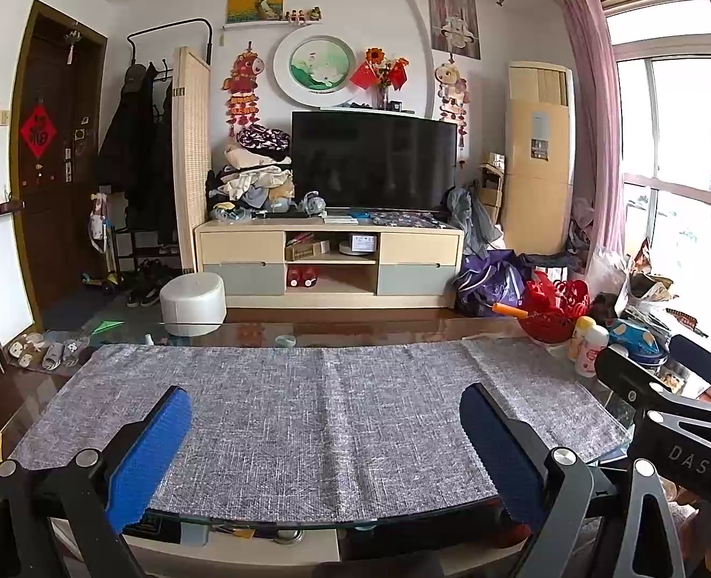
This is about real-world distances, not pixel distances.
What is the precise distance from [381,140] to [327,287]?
3.293 feet

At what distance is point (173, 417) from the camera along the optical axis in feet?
0.308

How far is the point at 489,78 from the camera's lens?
6.540 ft

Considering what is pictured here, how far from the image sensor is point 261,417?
0.462m

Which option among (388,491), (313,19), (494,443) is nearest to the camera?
(494,443)

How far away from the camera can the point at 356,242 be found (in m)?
1.794

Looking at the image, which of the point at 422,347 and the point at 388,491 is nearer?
the point at 388,491

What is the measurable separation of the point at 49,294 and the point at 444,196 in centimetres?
281.5

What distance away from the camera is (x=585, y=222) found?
5.942 ft

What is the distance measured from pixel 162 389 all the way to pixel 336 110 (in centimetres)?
202.1

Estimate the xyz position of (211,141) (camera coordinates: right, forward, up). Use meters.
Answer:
(-0.949, 1.930, 1.006)

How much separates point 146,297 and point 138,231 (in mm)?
484

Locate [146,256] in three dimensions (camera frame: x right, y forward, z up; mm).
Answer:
(-1437, 1964, 232)

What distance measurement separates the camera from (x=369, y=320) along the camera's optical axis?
1.821 metres

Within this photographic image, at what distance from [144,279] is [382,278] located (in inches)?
60.98

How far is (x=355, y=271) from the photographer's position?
80.63 inches

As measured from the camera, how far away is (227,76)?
1.793m

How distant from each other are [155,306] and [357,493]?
179.9 centimetres

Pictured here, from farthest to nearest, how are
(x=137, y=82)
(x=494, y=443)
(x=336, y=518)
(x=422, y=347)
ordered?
1. (x=137, y=82)
2. (x=422, y=347)
3. (x=336, y=518)
4. (x=494, y=443)

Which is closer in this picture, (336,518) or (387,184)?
(336,518)

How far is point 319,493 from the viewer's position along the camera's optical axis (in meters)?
0.341

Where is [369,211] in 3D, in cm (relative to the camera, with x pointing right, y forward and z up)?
(9.5, 207.7, 49.3)

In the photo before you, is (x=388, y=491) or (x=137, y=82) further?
(x=137, y=82)
